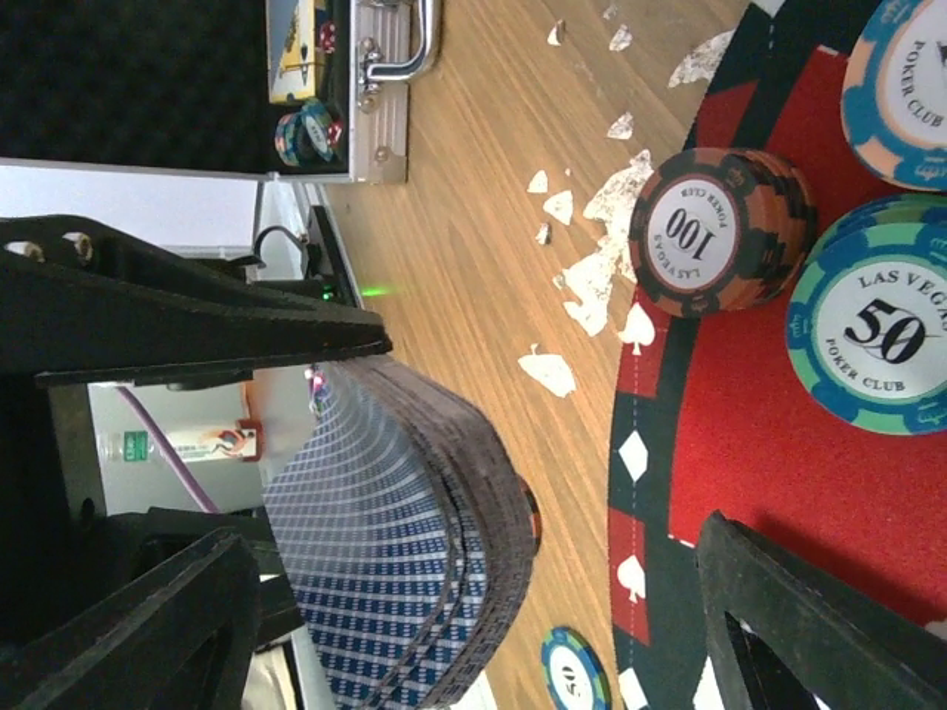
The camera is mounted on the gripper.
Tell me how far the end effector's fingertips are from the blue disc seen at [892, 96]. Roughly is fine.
11 centimeters
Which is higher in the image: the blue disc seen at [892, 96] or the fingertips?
the blue disc seen at [892, 96]
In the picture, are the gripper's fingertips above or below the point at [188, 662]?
above
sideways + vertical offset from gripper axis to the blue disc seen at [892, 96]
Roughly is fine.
7 centimeters right, then 7 centimeters up
